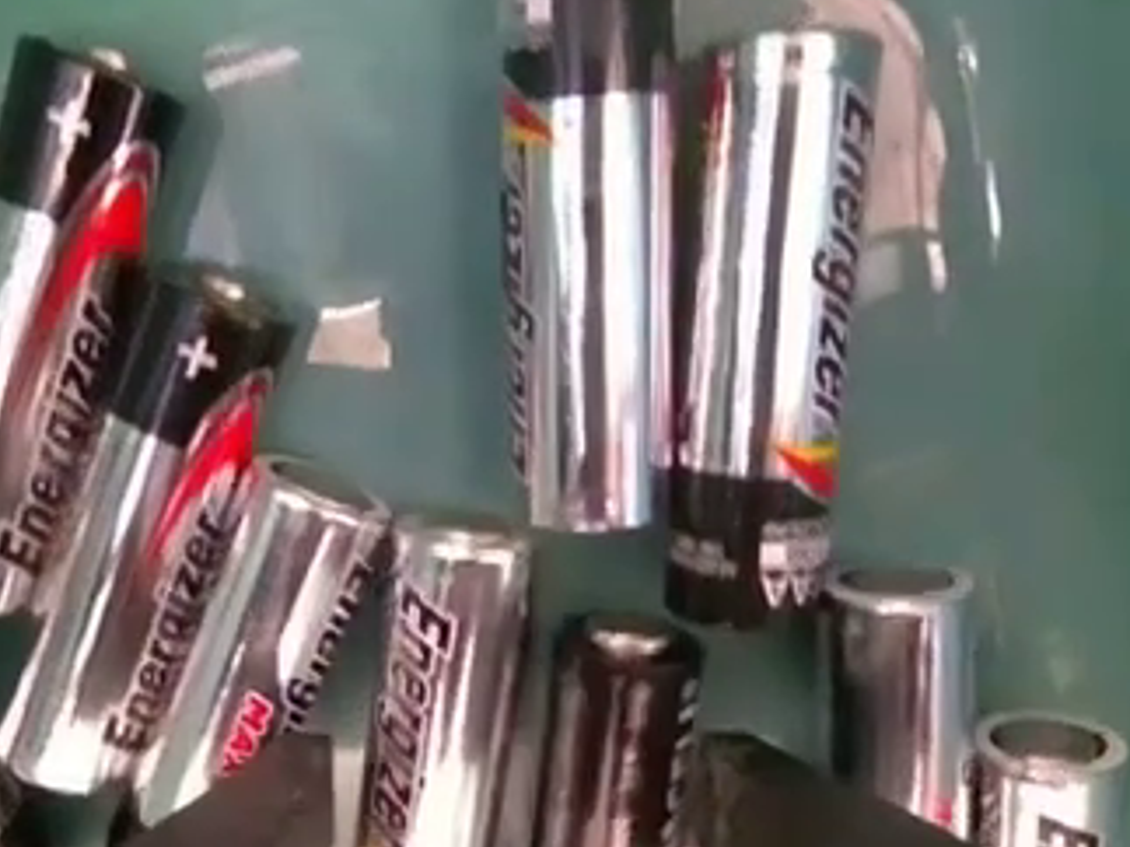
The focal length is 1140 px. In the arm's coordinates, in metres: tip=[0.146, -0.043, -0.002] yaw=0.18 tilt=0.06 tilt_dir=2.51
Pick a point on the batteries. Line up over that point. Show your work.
Batteries: at (456, 617)
Where the gripper would land: (532, 787)
Error right in the image ≈ -0.008 m
Error up in the image ≈ 0.020 m
Image right, in the arm's axes = (cos(yaw), sin(yaw)) = (cos(0.18), sin(0.18)) = (0.984, 0.179)
Image up, in the arm's axes = (-sin(yaw), cos(yaw)) = (-0.179, 0.984)
Move = error right × image right + error up × image up = -0.008 × (0.984, 0.179) + 0.020 × (-0.179, 0.984) = (-0.011, 0.018) m
New position = tip + move = (0.146, -0.043) + (-0.011, 0.018) = (0.135, -0.025) m
Length of the move = √((-0.011)² + 0.018²) = 0.021 m
Lined up already (within 0.02 m)? 0.021 ≥ 0.02, so no
